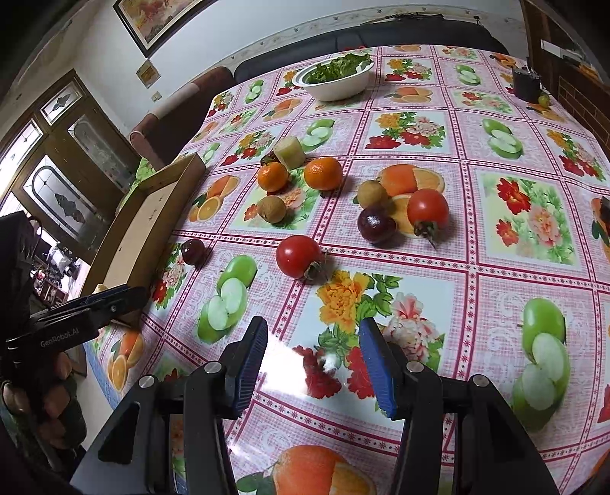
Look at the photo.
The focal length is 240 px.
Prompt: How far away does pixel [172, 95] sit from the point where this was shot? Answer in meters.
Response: around 1.085 meters

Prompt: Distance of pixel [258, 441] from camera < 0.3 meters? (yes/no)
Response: yes

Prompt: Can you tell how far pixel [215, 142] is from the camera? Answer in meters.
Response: around 0.428 meters

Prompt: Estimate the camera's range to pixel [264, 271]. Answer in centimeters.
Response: around 19.7 centimeters

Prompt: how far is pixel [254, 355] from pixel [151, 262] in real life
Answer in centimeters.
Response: around 24.5 centimeters

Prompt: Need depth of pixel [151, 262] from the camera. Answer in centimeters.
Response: around 25.4 centimeters

